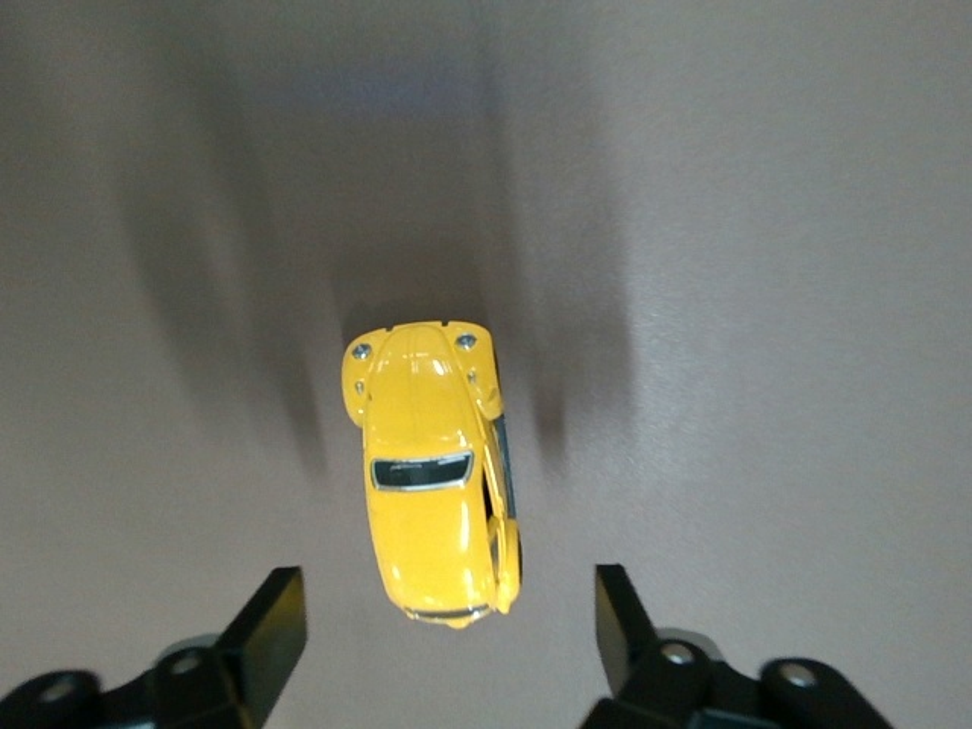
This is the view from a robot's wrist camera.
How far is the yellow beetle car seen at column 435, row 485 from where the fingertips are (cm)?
~3.0 centimeters
